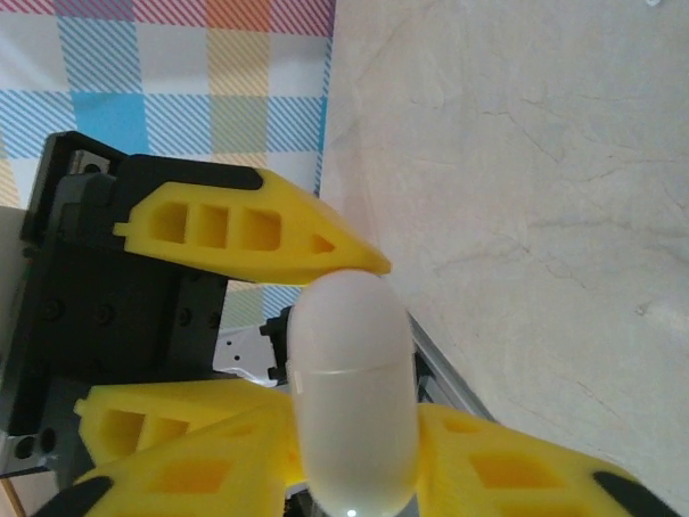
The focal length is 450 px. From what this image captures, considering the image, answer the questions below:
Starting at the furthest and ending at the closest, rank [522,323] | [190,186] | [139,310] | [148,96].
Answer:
1. [148,96]
2. [522,323]
3. [139,310]
4. [190,186]

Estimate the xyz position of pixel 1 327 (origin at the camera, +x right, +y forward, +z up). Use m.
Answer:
(-0.095, 0.122, -0.019)

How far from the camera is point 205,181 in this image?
108 millimetres

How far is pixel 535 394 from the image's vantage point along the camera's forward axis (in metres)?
0.334

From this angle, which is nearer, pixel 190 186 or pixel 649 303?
pixel 190 186

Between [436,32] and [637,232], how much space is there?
0.251 m

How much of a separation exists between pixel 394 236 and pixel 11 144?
509 millimetres

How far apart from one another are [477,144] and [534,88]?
0.219 feet

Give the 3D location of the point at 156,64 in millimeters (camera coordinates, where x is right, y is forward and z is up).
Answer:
(-251, 592, 260)

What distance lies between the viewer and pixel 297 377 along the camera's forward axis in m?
0.080

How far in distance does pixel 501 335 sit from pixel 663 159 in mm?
176

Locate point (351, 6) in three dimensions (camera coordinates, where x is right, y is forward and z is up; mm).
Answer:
(8, 548, 311)

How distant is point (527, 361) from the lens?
0.338 m

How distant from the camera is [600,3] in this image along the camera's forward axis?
10.04 inches

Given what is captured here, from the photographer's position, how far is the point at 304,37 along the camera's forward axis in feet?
2.124

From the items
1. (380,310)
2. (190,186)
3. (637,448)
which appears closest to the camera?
(380,310)

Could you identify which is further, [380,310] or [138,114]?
[138,114]

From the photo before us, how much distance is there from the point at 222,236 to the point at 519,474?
8.0 centimetres

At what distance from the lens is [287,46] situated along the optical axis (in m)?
0.645

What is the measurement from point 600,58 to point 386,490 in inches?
10.97

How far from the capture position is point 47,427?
0.112 metres

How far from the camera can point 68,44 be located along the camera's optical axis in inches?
21.47

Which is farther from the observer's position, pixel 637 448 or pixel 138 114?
pixel 138 114
